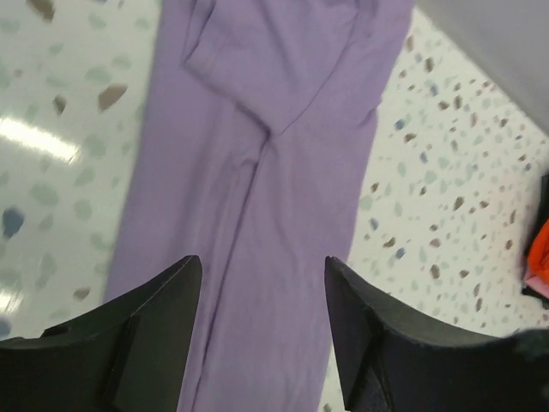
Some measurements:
1. Camera distance of point 274,14? In cm, please. Return JSON.
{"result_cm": 32.7}
2. From the camera, how far is point 259,196? In cm, please. Return JSON.
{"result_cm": 32.2}
3. If I'm looking through this camera, how far away is point 205,325? In cm, please. Return JSON.
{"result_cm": 29.8}
4. What is the distance between the camera and the purple shirt at 282,172? In cm, please. Return JSON.
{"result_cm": 33.3}
5. How far is point 188,28 from the purple shirt at 282,172? In cm, please. Return JSON.
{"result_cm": 15.3}
6. Find the depth of point 336,34. In cm, please. Return JSON.
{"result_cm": 36.2}
